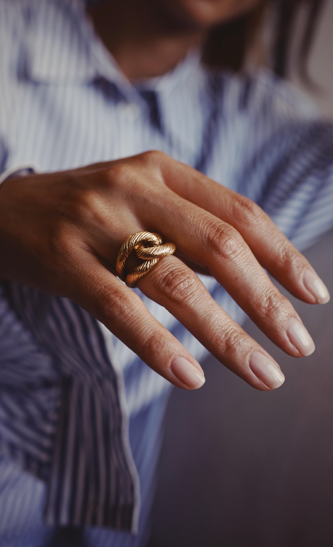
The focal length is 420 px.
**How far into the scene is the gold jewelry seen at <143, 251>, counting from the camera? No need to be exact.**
about 0.15 meters

